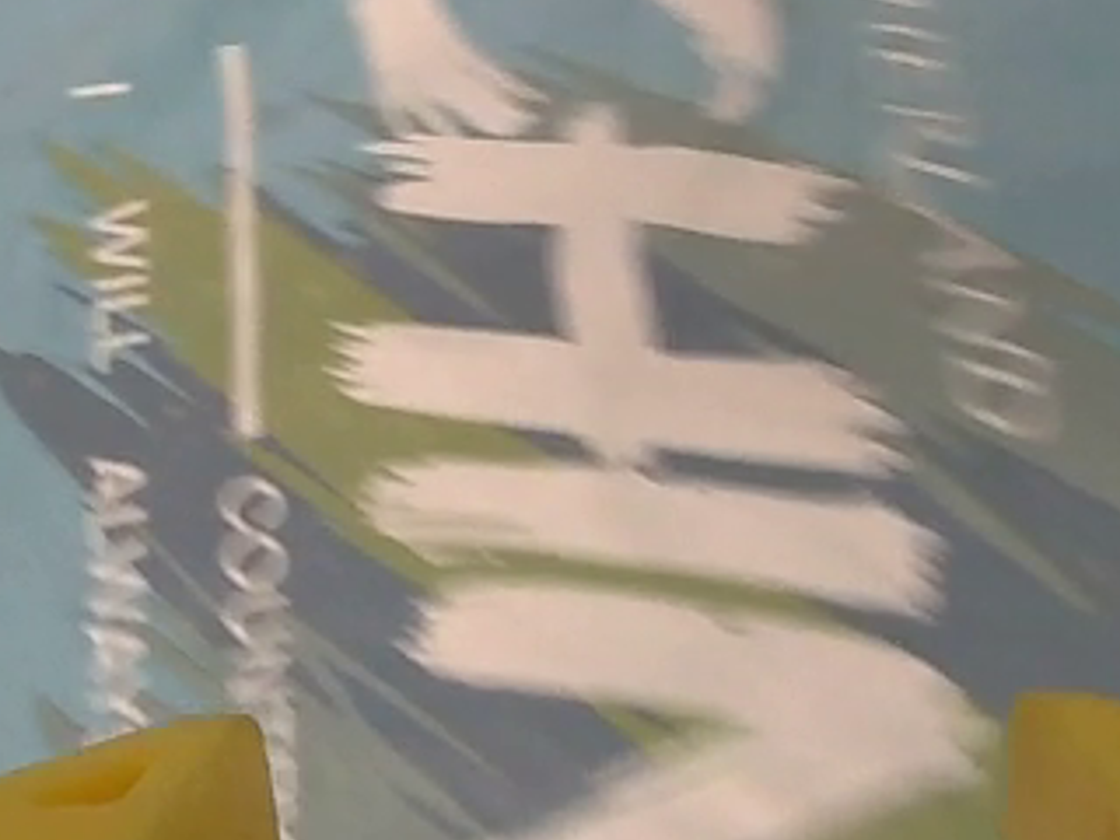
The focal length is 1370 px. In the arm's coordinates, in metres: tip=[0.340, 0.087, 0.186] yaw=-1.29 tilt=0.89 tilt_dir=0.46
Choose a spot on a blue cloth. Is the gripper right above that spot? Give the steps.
Blue cloth: at (908, 131)
Going straight down, the gripper lands at: (840, 837)
Gap right in the picture ≈ 0.025 m
Gap up in the picture ≈ 0.137 m
Picture right, in the arm's axes = (cos(yaw), sin(yaw)) = (cos(-1.29), sin(-1.29)) = (0.277, -0.961)
Picture up, in the arm's axes = (-sin(yaw), cos(yaw)) = (0.961, 0.277)
Move = gap right × picture right + gap up × picture up = 0.025 × (0.277, -0.961) + 0.137 × (0.961, 0.277) = (0.139, 0.014) m
Goal = tip + move = (0.340, 0.087) + (0.139, 0.014) = (0.479, 0.101) m
Length of the move = √(0.139² + 0.014²) = 0.140 m
Lined up (within 0.02 m)? 0.140 ≥ 0.02, so no
